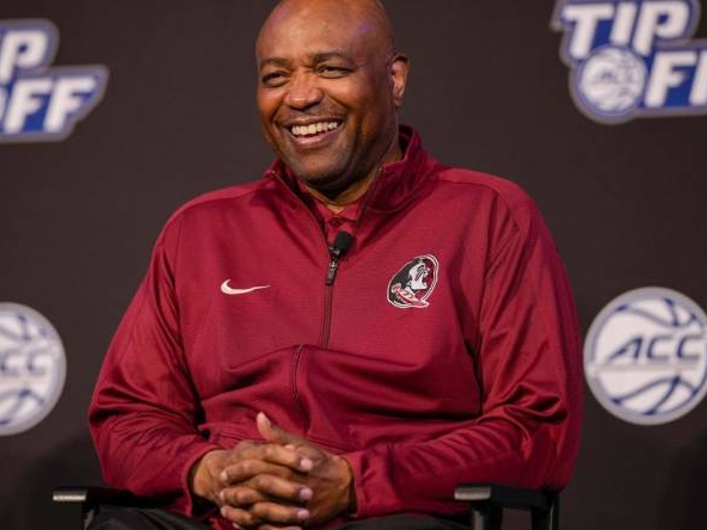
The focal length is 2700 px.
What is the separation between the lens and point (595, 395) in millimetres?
6878

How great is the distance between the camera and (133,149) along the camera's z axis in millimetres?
7786

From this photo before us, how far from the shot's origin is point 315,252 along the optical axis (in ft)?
17.2

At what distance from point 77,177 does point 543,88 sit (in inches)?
58.1

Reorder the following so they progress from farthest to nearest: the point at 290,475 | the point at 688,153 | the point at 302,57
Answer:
the point at 688,153 → the point at 302,57 → the point at 290,475

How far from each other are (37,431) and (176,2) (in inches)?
51.4

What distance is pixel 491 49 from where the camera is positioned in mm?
7307

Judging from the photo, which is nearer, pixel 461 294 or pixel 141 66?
pixel 461 294

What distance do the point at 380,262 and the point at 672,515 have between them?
6.34 feet

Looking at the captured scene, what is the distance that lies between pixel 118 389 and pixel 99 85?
2.73 metres

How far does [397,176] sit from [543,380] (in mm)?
677

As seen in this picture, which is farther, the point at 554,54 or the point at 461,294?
the point at 554,54

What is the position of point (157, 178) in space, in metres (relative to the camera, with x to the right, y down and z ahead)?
(-0.56, -0.25, 7.73)

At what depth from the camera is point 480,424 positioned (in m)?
4.77

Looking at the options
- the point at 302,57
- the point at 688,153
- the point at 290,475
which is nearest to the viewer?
the point at 290,475

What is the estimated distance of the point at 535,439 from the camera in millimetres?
4697

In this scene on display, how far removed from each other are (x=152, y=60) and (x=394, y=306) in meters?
3.00

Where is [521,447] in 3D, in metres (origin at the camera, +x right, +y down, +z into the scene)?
(0.29, 0.31, 4.68)

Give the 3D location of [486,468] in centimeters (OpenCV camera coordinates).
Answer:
(23, 35, 461)

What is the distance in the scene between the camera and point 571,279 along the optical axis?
706 centimetres

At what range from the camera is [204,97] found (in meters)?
7.72

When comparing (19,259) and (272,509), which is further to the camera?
(19,259)

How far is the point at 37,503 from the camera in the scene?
25.3ft
